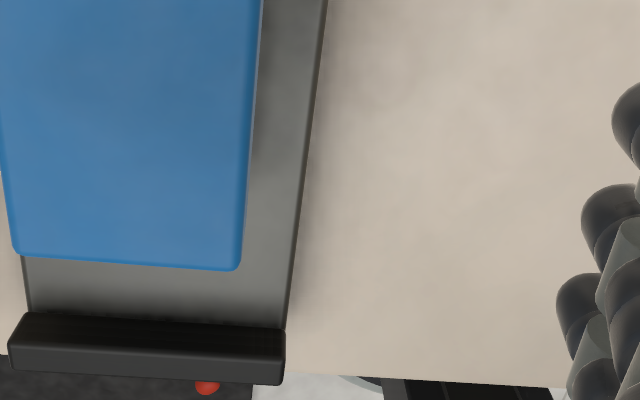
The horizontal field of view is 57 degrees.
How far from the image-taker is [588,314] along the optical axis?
0.162 meters

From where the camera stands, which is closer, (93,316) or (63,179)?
(63,179)

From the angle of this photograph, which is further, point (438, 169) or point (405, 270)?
point (405, 270)

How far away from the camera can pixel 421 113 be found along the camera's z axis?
13.44 inches

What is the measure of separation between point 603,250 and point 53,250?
0.705 feet

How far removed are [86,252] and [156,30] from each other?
104 mm

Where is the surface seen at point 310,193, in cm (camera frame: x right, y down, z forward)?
(-0.6, -0.4, 36.4)

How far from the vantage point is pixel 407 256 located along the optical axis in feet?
1.284

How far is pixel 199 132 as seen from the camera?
22.9 cm

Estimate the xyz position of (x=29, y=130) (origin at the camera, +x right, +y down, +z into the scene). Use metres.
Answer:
(-0.112, -0.027, 0.226)

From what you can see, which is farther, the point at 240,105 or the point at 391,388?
the point at 391,388

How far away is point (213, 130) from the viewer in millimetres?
229

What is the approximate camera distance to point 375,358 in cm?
43.6

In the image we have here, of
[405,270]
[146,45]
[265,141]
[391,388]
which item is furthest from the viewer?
[391,388]

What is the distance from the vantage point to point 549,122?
0.348 m

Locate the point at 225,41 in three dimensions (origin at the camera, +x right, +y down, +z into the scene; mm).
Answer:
(-34, -58, 212)

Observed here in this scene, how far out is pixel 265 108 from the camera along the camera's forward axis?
29.9 centimetres

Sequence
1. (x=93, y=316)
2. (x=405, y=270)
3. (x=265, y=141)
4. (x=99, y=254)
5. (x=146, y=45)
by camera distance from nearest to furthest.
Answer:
(x=146, y=45) < (x=99, y=254) < (x=265, y=141) < (x=93, y=316) < (x=405, y=270)

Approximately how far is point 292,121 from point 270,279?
0.337ft

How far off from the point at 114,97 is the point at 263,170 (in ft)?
0.358

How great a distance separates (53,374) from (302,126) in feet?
4.442

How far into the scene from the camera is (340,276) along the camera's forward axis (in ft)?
1.303

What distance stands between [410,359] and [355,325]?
0.180 ft
